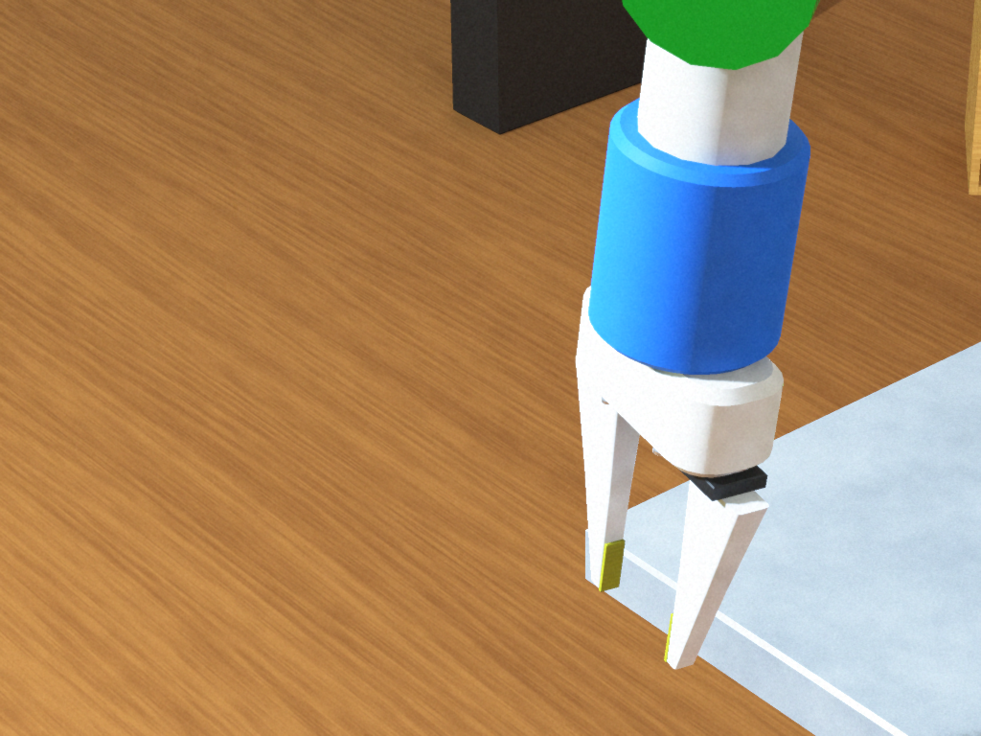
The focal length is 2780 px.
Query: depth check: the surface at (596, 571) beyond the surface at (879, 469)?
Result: No
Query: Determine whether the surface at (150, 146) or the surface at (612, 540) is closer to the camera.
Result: The surface at (612, 540)
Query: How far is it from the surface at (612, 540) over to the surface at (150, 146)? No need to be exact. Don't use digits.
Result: Two hundred six centimetres
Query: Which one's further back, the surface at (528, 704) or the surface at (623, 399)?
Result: The surface at (528, 704)
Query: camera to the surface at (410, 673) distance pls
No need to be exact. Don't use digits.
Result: Two hundred twenty centimetres
